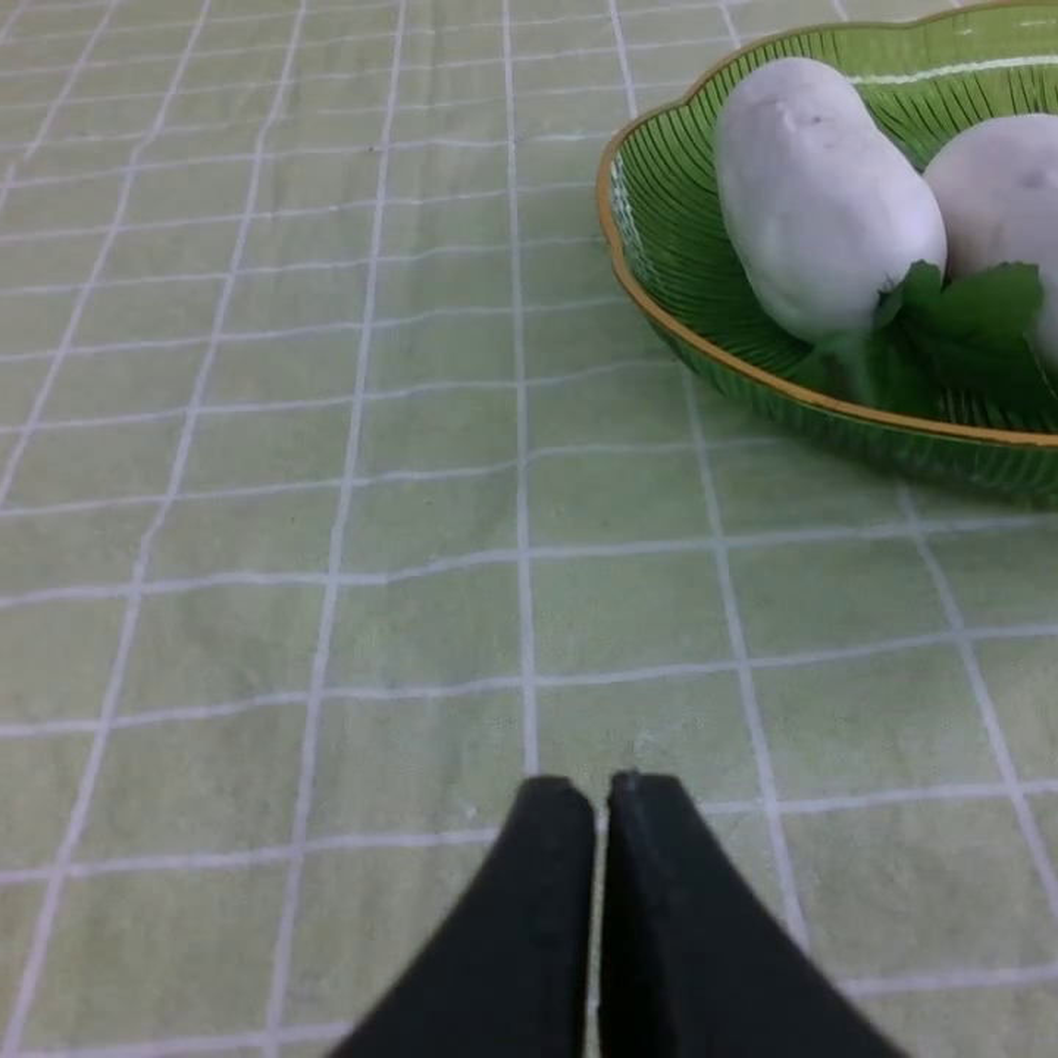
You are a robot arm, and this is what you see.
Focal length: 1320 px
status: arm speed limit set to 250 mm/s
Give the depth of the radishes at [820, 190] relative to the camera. approx. 34.1 centimeters
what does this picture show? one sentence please a green dish with a brown rim holding two pale, rounded vegetable-like objects and some green leaves sits on a light green checked tablecloth, with dark gripper fingers in the foreground.
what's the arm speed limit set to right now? the arm speed limit is set to 250 mm/s.
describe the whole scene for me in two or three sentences the view looks down over a surface covered with a pale green cloth that has a grid of white lines. at the upper right, partly cut off, is a shiny green ribbed dish with whitish, rounded vegetable-like items and dark green leaves in it. two dark gripper fingers poke in from the bottom, and most of the cloth is empty.
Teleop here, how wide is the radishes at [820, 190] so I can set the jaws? approx. 4.9 centimeters
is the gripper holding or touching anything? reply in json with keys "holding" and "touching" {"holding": null, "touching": null}
